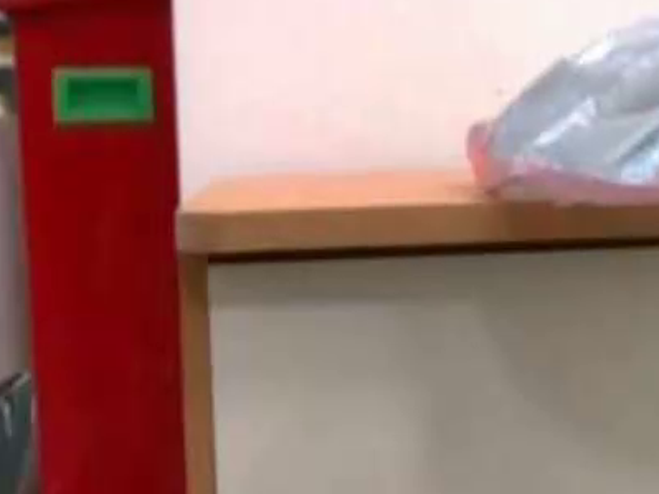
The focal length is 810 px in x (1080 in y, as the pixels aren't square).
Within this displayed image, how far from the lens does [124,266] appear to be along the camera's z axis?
2.657ft

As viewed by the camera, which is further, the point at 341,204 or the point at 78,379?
the point at 78,379

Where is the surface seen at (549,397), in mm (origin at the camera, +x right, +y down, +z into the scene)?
(95, 49, 350)

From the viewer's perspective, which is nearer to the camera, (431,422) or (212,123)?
(431,422)

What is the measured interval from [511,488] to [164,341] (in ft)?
1.739

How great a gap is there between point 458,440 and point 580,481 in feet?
0.189

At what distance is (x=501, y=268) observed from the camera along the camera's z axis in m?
0.341

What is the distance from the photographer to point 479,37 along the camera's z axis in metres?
0.680

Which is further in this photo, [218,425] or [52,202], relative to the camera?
[52,202]

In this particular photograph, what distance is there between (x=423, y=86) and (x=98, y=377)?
15.59 inches

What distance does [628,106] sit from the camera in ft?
1.159

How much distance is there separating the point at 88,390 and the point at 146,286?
103mm

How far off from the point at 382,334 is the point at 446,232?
43mm

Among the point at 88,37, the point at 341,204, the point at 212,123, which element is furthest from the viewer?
the point at 88,37

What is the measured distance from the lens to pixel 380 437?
1.134 ft

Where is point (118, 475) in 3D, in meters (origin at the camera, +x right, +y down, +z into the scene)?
(-0.223, 0.181, 0.828)

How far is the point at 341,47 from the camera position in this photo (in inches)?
26.40

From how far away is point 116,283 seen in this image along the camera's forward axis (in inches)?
31.91

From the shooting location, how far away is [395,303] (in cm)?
34.0

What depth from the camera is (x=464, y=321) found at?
343mm

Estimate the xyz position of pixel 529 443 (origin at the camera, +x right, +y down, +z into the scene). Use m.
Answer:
(0.087, 0.065, 0.351)

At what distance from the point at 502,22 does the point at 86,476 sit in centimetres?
52.6

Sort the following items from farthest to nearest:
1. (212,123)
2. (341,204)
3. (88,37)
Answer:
(88,37) > (212,123) > (341,204)
